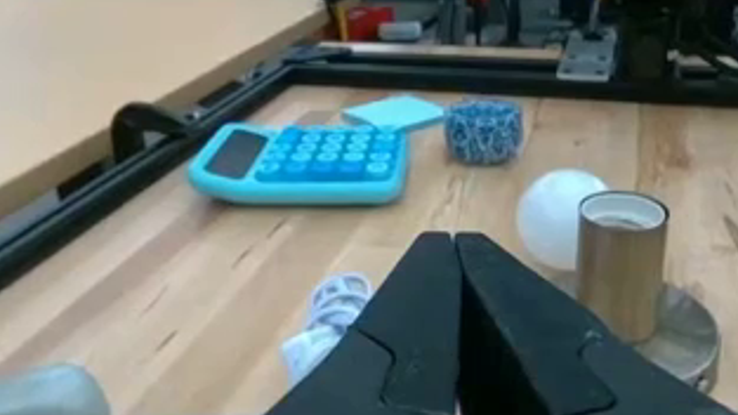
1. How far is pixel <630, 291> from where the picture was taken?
14 in
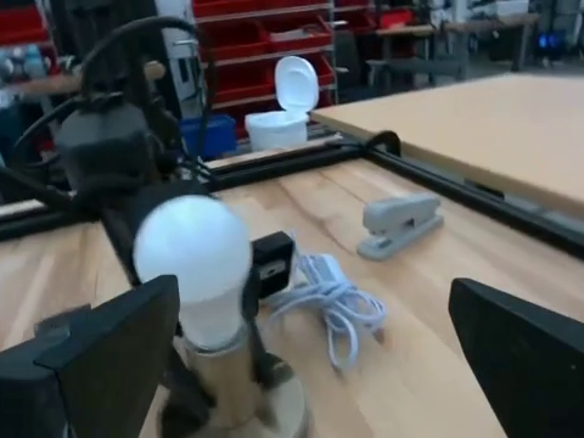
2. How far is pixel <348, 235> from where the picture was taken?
18 in
